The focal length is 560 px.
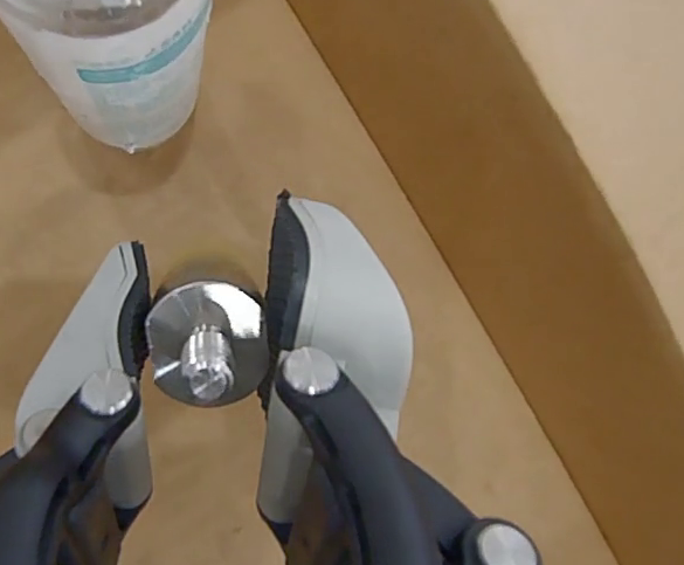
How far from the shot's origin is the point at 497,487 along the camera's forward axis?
0.190 meters

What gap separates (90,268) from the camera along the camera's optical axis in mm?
154

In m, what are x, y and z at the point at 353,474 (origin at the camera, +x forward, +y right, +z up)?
(0.078, 0.001, -0.026)

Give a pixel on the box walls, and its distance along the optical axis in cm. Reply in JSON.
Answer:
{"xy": [494, 1], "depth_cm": 11.1}

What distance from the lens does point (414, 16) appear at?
5.08 inches

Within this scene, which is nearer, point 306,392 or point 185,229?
point 306,392

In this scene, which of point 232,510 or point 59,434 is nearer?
point 59,434

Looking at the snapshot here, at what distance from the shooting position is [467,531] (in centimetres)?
8.0

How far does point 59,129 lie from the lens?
14.9 centimetres

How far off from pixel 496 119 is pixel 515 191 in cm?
1.8

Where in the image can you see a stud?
(199, 350)

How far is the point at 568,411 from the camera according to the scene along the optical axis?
0.175m

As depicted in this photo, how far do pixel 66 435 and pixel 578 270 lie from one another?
0.114 metres

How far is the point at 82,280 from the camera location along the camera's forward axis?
15.3cm

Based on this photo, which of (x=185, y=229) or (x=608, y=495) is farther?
(x=608, y=495)

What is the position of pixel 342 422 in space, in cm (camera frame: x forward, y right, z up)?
(8.4, -0.1, -2.1)

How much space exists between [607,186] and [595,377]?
5.7 cm

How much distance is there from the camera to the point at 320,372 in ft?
0.297
